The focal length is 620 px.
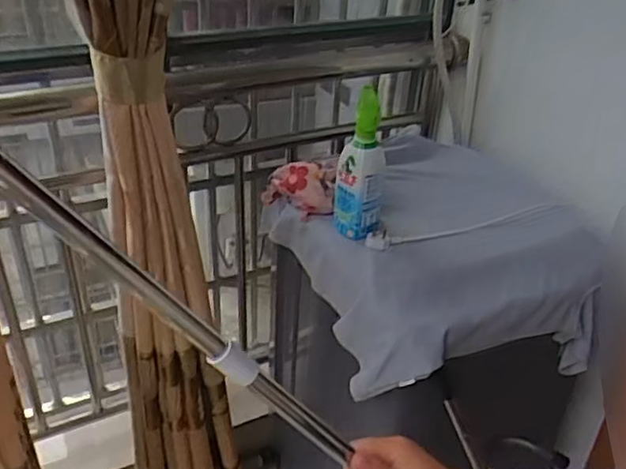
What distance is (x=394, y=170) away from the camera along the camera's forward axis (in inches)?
48.82

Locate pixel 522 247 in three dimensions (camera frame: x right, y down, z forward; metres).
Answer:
(0.359, 0.022, 1.069)

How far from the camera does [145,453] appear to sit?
136.1 cm

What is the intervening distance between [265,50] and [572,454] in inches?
42.21

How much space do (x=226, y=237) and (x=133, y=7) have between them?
1.835m

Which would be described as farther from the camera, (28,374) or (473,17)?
(28,374)

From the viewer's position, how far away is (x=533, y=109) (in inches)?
57.47

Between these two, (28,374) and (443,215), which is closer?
(443,215)

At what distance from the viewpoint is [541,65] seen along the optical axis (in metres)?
1.417

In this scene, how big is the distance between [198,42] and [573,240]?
2.682 feet

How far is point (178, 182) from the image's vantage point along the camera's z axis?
1.062m

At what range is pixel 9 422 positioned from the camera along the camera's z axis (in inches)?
36.46

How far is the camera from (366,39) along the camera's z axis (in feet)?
4.828

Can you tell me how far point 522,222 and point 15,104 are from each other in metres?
0.929

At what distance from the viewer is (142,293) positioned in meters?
0.364

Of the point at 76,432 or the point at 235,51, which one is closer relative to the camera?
the point at 235,51

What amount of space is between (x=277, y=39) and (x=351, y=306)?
2.240 feet

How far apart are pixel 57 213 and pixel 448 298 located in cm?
71.3

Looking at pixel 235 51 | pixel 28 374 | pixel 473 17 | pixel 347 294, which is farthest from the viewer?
pixel 28 374

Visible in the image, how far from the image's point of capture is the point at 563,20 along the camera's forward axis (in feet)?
4.534

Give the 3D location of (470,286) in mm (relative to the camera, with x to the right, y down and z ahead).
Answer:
(245, 81, 969)

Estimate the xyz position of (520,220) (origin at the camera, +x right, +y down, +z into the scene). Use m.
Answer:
(0.380, -0.025, 1.140)

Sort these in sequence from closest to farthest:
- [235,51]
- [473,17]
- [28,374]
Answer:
[235,51] → [473,17] → [28,374]
